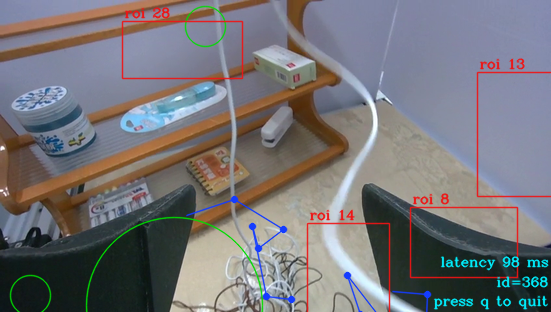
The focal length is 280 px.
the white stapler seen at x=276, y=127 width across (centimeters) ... 4.4
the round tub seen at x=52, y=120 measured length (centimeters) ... 9.1
